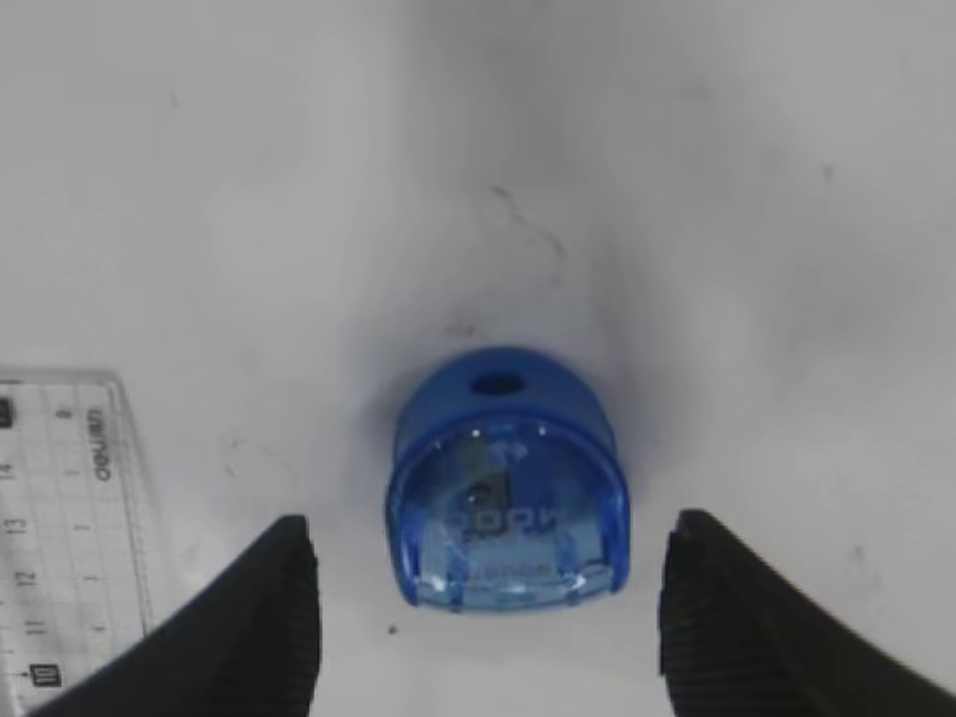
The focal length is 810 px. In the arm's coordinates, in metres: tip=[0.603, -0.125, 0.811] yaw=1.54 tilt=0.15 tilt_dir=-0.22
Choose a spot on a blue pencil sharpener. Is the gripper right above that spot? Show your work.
Blue pencil sharpener: pixel (509, 481)
Where the gripper would land: (485, 537)
Offset right in the image ≈ 0.003 m
Offset up in the image ≈ 0.012 m
Image right, in the arm's axes = (cos(yaw), sin(yaw)) = (cos(1.54), sin(1.54)) = (0.031, 1.000)
Image up, in the arm's axes = (-sin(yaw), cos(yaw)) = (-1.000, 0.031)
Move = offset right × image right + offset up × image up = 0.003 × (0.031, 1.000) + 0.012 × (-1.000, 0.031) = (-0.012, 0.003) m
New position = tip + move = (0.603, -0.125) + (-0.012, 0.003) = (0.591, -0.122) m
Distance to move = √((-0.012)² + 0.003²) = 0.012 m
Lined up (within 0.02 m)? 0.012 < 0.02, so yes
